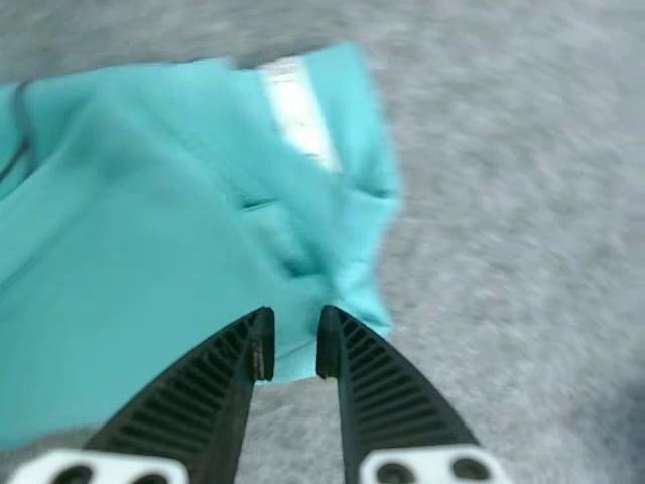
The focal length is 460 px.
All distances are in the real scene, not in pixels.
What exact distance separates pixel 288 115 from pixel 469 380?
0.108m

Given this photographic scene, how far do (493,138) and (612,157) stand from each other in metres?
0.039

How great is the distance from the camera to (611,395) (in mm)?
155

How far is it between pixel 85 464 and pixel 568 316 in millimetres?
148

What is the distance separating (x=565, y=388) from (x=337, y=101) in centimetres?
12.3

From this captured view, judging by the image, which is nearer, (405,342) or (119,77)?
(119,77)

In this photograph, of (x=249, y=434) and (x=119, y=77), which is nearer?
(x=119, y=77)

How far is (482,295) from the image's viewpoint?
0.519ft

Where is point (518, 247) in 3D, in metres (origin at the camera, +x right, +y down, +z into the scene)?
(0.069, 0.004, 0.157)

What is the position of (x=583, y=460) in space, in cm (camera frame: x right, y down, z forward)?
(9.2, 7.7, 15.7)

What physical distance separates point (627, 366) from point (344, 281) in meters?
0.103

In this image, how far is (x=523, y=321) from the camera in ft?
0.516

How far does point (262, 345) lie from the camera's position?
0.112 meters

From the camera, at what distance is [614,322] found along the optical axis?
155 millimetres

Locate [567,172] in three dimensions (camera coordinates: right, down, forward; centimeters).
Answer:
(8.5, -2.2, 15.5)

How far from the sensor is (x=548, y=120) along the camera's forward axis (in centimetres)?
15.5

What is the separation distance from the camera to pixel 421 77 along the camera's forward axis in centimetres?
15.8

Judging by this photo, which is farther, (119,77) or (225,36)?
(225,36)

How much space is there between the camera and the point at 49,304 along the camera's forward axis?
15.2 cm

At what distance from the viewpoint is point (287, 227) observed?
0.456 feet

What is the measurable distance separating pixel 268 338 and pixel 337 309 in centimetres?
2.0
